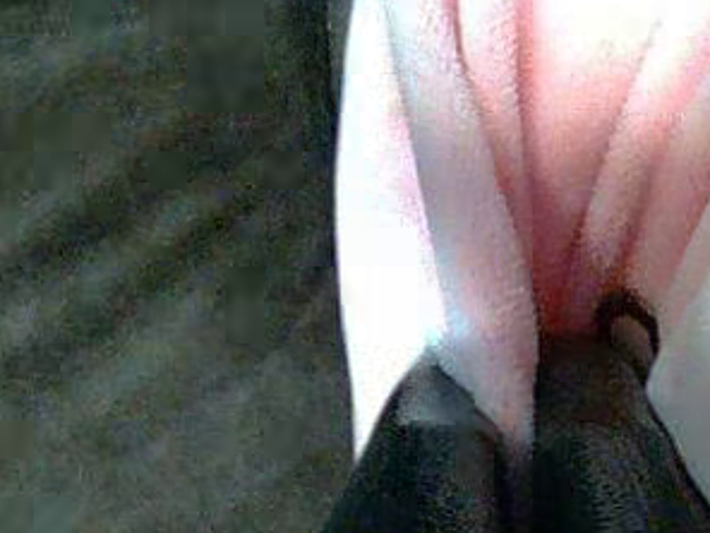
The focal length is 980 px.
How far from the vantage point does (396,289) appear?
88 millimetres

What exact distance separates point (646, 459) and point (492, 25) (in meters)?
0.041

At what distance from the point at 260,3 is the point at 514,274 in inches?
13.11

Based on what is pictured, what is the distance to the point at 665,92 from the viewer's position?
8.8cm

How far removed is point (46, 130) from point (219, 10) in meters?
0.080

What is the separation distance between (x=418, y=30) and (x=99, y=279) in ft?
0.974

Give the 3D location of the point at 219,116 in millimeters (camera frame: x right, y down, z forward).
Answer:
(-52, -58, 389)

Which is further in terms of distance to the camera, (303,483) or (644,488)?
(303,483)

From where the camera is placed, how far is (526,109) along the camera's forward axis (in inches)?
3.53

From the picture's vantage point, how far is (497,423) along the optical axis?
7.4 cm

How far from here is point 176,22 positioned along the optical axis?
373mm

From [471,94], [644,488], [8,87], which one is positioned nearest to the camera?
[644,488]

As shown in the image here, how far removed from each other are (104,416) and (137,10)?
14.7cm

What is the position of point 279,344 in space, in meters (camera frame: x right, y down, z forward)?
(-0.030, 0.031, 0.393)

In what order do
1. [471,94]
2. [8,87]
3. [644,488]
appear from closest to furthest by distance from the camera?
[644,488] → [471,94] → [8,87]

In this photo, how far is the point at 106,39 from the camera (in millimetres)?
359

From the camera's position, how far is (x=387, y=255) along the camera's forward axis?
0.296 feet

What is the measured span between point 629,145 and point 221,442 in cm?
30.7

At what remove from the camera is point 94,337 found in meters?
0.362

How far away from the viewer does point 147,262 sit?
0.373 meters

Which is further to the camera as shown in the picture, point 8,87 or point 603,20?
point 8,87

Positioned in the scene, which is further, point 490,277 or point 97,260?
point 97,260

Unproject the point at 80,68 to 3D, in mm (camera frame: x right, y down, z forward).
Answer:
(-97, -69, 357)
